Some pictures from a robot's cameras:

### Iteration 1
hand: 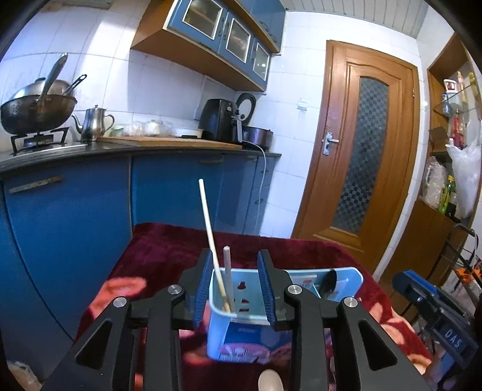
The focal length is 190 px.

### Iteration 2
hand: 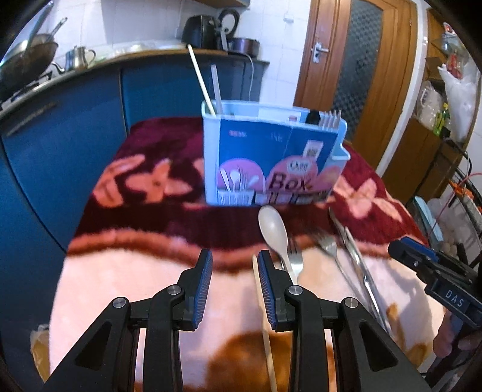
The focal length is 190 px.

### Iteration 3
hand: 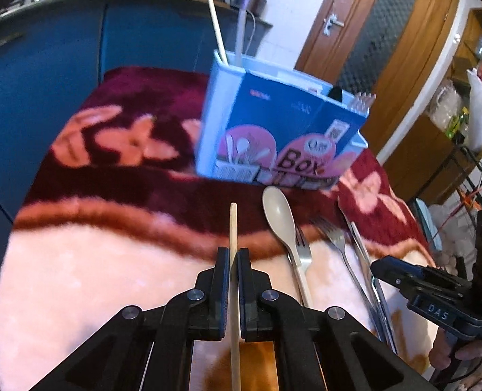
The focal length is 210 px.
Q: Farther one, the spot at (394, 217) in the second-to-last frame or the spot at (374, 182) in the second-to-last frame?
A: The spot at (374, 182) in the second-to-last frame
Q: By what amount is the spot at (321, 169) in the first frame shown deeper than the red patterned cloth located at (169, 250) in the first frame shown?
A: Roughly 953mm
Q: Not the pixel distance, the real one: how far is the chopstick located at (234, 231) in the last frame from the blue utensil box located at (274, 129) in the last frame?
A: Roughly 90mm
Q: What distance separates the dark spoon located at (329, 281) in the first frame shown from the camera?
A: Roughly 193mm
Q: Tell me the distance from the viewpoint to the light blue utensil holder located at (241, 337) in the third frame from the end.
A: Roughly 138mm
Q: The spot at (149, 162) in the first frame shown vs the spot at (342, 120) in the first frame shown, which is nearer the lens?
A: The spot at (149, 162) in the first frame shown
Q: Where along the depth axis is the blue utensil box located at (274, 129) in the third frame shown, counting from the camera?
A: Roughly 167mm
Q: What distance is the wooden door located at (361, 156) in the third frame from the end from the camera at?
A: Roughly 1149mm
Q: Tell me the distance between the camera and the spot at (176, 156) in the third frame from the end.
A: Roughly 589mm
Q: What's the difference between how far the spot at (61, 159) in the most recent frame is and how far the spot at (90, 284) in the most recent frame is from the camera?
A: Roughly 64mm
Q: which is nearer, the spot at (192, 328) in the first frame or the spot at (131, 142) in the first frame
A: The spot at (192, 328) in the first frame
